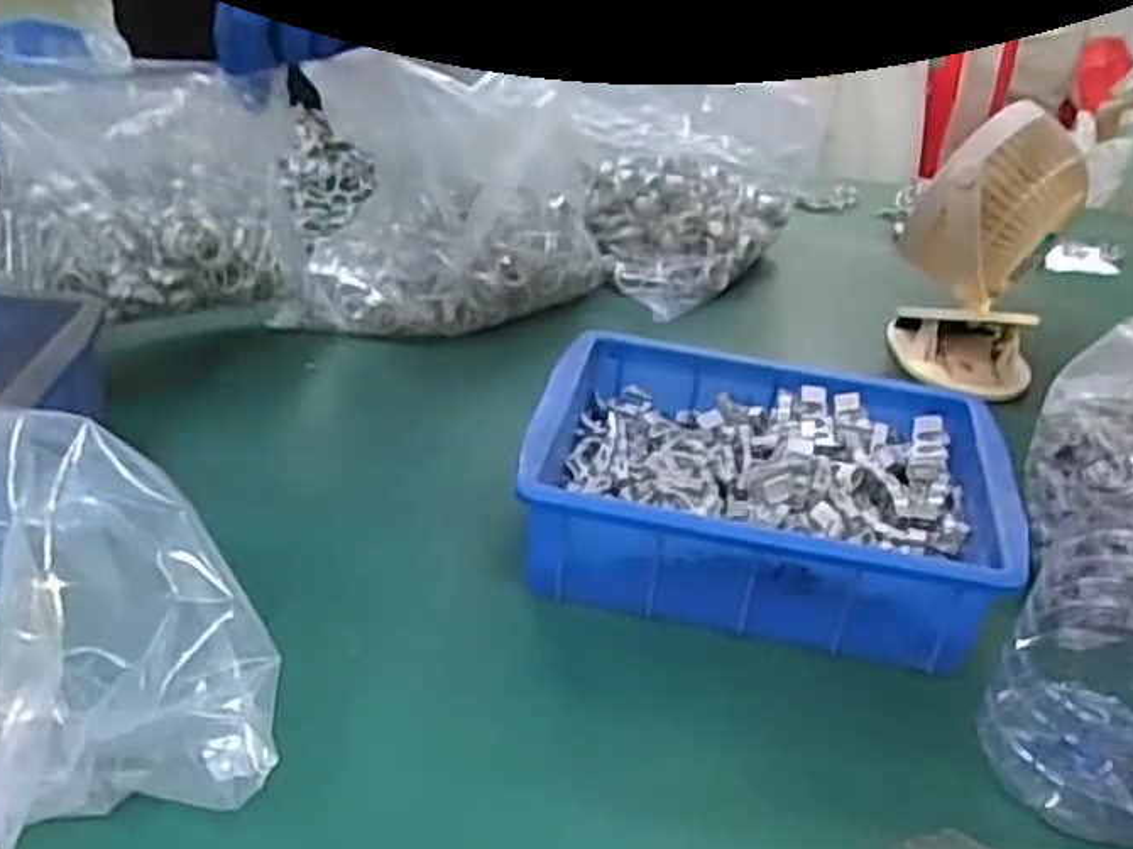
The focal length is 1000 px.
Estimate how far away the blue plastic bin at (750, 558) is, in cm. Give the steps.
Edges: (518, 453), (1027, 552)
Physical size ≈ 28.2 cm
Size in the image = √((1027 - 518)² + (552 - 453)²) = 519 px
Distance from the camera = focal length · physical size / size in the image = 1000 · 28.2 / 519 = 54.3 cm
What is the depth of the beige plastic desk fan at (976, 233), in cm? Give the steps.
Edges: (1029, 100), (940, 387)
Physical size ≈ 21.7 cm
Size in the image = √((1029 - 940)² + (387 - 100)²) = 300 px
Distance from the camera = focal length · physical size / size in the image = 1000 · 21.7 / 300 = 72.3 cm
